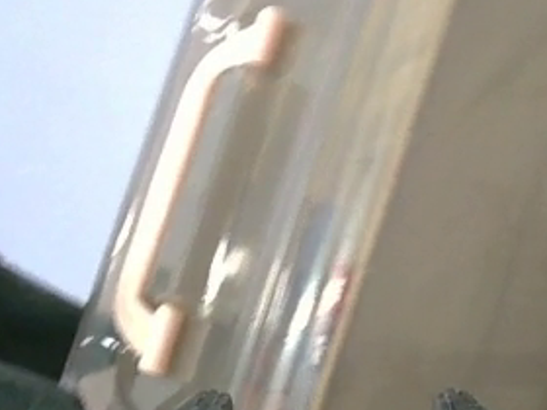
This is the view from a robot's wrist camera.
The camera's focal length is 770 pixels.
**Question:** Would the surface at (x=211, y=40) be farther from the viewpoint than the surface at (x=544, y=332)? Return a boolean.
**Answer:** true

**Question:** Estimate the camera's range to the surface at (x=483, y=215). Answer in a sentence.
**Answer:** The surface at (x=483, y=215) has a depth from the camera of 19.8 cm.

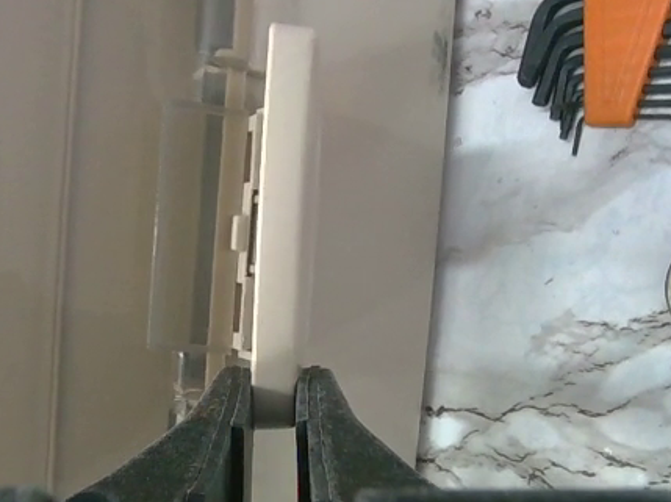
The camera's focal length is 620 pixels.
**Question:** Would the surface at (x=424, y=175) be farther from the viewpoint than the surface at (x=287, y=340)? Return a boolean.
**Answer:** true

**Question:** Estimate the camera's range to the surface at (x=505, y=385). Answer in a sentence.
**Answer:** The surface at (x=505, y=385) has a depth from the camera of 22.9 cm.

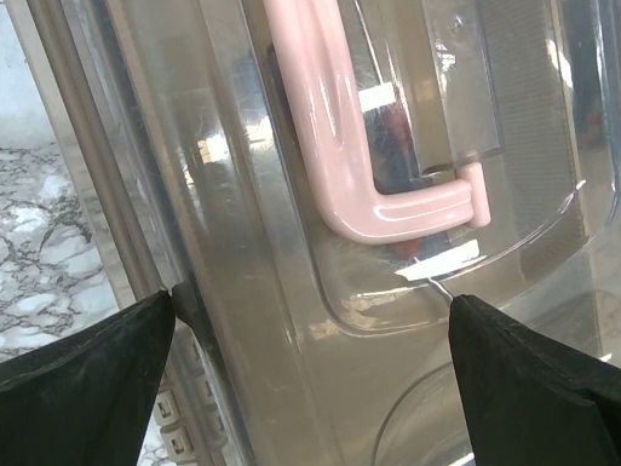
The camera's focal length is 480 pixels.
**Question:** Would the surface at (x=22, y=177) be farther from the viewpoint than the surface at (x=155, y=65)? Return a boolean.
**Answer:** true

**Question:** Estimate the camera's range to the surface at (x=187, y=281). Answer in a sentence.
**Answer:** The surface at (x=187, y=281) has a depth from the camera of 13.9 cm.

